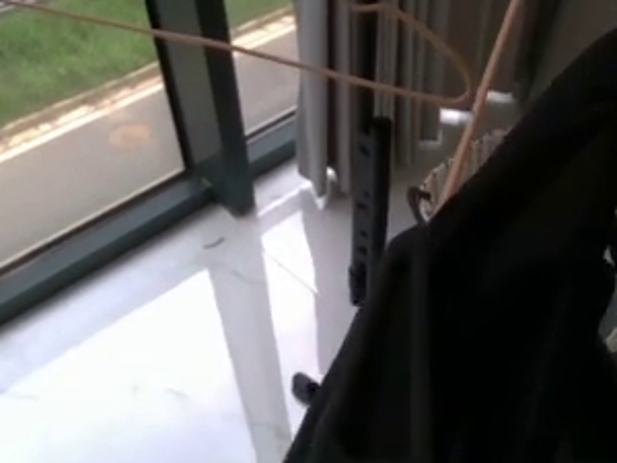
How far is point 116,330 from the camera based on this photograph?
1.428 metres

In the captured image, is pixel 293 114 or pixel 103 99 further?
pixel 293 114

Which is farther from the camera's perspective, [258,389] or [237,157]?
[237,157]

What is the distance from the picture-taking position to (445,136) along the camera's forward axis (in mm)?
1838

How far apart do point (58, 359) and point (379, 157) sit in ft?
3.008

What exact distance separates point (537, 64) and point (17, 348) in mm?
1498

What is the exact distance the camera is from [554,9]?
1.771m

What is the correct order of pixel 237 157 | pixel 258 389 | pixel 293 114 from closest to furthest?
pixel 258 389 < pixel 237 157 < pixel 293 114

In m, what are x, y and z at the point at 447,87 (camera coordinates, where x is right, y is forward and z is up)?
(0.364, 1.741, 0.373)

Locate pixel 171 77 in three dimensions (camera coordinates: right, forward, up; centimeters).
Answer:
(-29.2, 155.8, 33.7)

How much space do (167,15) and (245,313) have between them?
634 mm

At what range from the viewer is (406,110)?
163.4 cm

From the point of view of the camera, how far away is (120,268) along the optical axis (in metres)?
1.545

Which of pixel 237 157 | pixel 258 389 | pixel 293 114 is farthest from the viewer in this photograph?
pixel 293 114

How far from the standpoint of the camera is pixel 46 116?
1404 millimetres

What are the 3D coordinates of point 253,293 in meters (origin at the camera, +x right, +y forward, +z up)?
(-0.112, 1.489, -0.136)

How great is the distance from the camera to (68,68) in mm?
1396

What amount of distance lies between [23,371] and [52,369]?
5.2 cm

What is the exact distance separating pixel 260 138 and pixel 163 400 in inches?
29.47

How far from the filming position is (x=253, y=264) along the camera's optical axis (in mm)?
1547

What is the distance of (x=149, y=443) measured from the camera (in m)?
1.250

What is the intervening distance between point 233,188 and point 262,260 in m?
0.191
